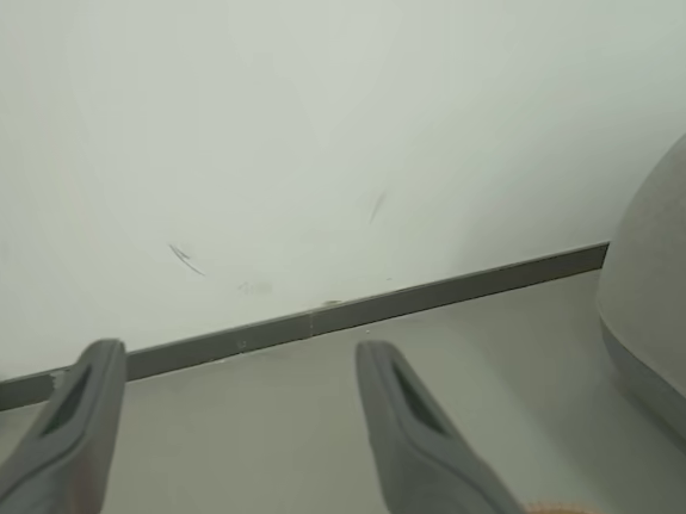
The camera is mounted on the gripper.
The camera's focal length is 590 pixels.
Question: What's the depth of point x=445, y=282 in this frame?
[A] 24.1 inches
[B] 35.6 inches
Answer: B

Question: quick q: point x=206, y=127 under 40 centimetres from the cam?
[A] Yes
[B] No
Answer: B

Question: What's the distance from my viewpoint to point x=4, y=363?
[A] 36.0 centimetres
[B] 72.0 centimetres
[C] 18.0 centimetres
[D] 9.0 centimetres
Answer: B

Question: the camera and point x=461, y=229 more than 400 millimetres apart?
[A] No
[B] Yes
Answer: B

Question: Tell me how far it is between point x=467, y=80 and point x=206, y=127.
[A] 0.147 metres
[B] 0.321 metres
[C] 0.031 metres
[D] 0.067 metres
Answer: B

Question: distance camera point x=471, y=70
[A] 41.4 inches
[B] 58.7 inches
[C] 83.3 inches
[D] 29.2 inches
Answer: D

